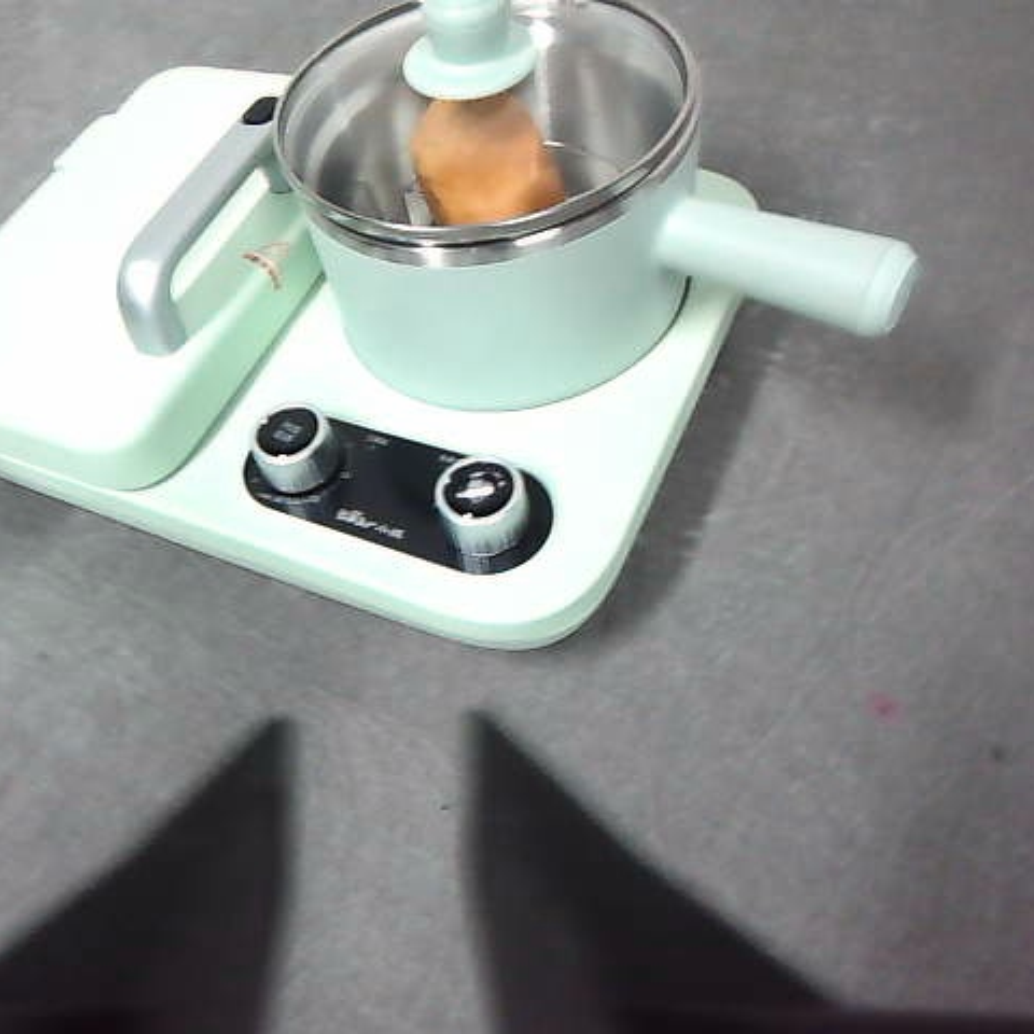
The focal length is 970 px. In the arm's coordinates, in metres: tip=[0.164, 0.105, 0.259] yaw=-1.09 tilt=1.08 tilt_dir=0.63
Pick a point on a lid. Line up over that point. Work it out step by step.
Lid: at (487, 98)
Where the gripper would land: below the image
Gap right in the image ~ 0.020 m
Gap up in the image ~ 0.286 m
Image right, in the arm's axes = (cos(yaw), sin(yaw)) = (cos(-1.09), sin(-1.09)) = (0.462, -0.887)
Image up, in the arm's axes = (-sin(yaw), cos(yaw)) = (0.887, 0.462)
Move = gap right * image right + gap up * image up = 0.020 * (0.462, -0.887) + 0.286 * (0.887, 0.462) = (0.263, 0.114) m
Goal = tip + move = (0.164, 0.105) + (0.263, 0.114) = (0.427, 0.219) m
Length of the move = sqrt(0.263**2 + 0.114**2) = 0.287 m
Lined up before the move (within 0.02 m)? 0.287 >= 0.02, so no
